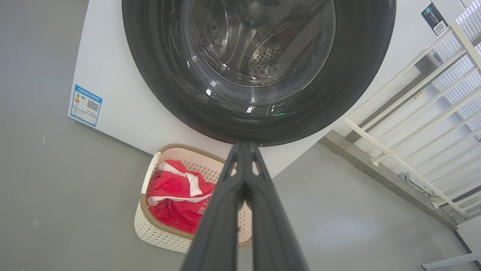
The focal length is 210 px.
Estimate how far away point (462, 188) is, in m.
2.001
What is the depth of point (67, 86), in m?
0.636
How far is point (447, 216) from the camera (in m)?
2.104
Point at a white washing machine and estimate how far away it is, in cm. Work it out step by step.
Pixel: (239, 54)
Edge pixels: (74, 72), (397, 72)
Span in the image = 397 - 74 = 323 px
Physical span: about 75.8 cm
Depth = focal length * physical span / span in the image = 210 * 75.8 / 323 = 49.3 cm
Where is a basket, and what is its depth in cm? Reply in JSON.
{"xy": [161, 235], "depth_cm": 42.6}
